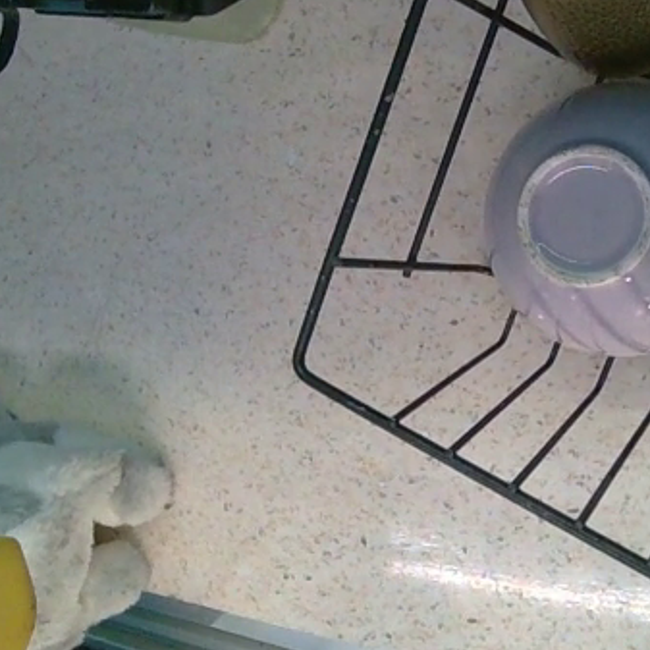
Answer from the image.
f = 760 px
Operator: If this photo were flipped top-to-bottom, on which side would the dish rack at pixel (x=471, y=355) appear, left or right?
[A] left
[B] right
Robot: B
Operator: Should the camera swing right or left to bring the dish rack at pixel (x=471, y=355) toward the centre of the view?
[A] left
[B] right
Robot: B
